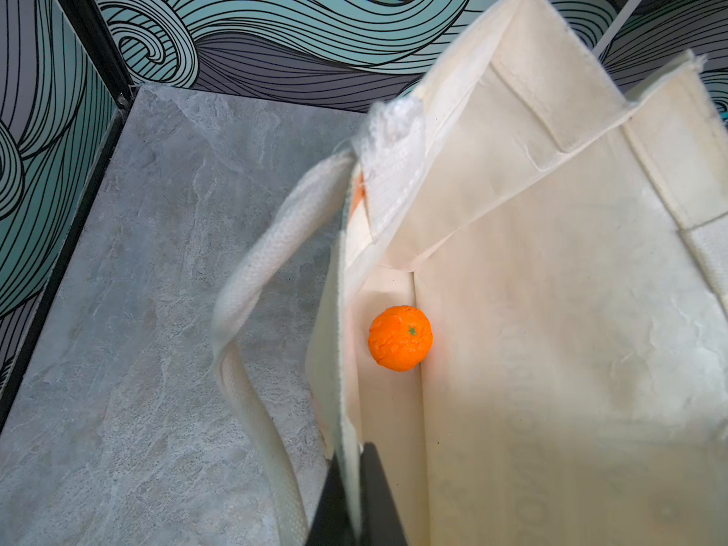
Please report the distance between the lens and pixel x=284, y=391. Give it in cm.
33.5 cm

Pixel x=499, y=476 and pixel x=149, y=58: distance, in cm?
69.5 cm

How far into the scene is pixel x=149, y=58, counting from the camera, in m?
0.474 m

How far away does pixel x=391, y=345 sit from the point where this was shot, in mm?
325 mm

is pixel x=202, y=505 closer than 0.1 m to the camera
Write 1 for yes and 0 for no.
0

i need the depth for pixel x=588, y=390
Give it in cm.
22.8 cm

